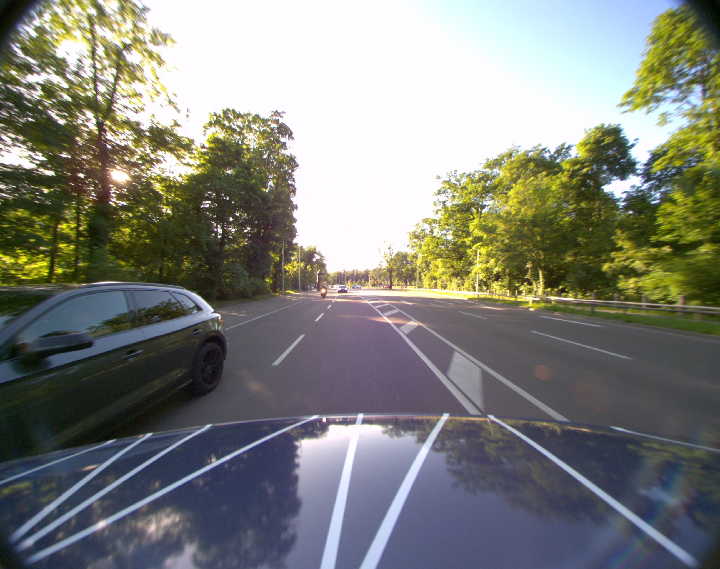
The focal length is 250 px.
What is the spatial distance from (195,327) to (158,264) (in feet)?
73.1

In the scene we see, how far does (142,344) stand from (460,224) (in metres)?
38.3

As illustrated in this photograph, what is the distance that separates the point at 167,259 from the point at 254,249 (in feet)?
24.4

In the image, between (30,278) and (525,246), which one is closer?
(30,278)

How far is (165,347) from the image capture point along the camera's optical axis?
2.99 meters

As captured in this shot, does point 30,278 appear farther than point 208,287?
No

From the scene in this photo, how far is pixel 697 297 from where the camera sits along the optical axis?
11.1 metres

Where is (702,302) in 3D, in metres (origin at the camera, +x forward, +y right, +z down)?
(11.04, 14.87, 0.69)

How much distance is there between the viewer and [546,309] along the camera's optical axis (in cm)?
1396

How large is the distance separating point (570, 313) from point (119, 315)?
1569 cm

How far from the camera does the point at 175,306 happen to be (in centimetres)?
355

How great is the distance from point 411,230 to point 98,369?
68.7 m

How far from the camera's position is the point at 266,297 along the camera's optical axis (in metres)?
29.9

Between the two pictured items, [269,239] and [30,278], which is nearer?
[30,278]

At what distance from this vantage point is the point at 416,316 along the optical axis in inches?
478

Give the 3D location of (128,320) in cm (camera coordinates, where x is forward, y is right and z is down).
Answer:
(277, -255, 36)

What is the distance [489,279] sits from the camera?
39.5 metres

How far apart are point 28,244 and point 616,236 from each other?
28.0 metres

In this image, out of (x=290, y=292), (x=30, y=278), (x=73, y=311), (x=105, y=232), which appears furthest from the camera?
(x=290, y=292)

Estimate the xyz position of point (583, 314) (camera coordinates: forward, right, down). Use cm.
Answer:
(1159, 1020, 122)

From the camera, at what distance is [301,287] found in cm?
5181

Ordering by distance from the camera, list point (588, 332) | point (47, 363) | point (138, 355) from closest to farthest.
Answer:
point (47, 363), point (138, 355), point (588, 332)

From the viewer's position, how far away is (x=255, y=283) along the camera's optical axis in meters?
24.4
